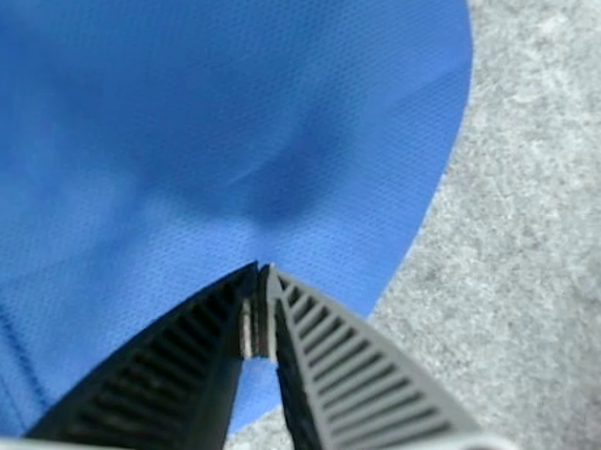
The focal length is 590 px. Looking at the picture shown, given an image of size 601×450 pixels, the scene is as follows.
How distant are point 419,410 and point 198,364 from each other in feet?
0.118

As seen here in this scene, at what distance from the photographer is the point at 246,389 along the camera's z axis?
0.148 m

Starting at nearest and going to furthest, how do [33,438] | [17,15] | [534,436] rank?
[33,438] → [17,15] → [534,436]

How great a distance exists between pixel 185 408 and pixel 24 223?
2.71 inches

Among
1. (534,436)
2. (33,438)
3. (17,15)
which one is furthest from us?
(534,436)

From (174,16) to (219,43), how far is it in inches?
0.46

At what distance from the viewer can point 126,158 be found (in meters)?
0.137

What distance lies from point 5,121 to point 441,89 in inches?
4.14

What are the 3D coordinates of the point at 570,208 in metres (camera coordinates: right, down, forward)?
(0.075, -0.005, 0.169)

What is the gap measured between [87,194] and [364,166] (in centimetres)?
6.8

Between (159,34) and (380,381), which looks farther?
(159,34)

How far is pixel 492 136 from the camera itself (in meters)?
0.162

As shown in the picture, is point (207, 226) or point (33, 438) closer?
point (33, 438)

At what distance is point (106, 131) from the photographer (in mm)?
135

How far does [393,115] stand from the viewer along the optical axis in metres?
0.150

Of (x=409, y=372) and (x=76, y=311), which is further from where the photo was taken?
(x=76, y=311)

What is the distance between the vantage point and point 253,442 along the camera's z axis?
156 mm

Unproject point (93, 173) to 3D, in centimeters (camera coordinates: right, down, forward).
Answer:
(-4.8, -1.2, 13.6)

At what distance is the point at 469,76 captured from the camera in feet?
0.507

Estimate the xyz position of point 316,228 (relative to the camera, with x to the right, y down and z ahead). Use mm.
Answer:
(4, 1, 151)

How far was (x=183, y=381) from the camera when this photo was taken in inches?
3.75

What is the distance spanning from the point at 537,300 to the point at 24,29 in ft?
0.486

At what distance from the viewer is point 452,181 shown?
0.525ft
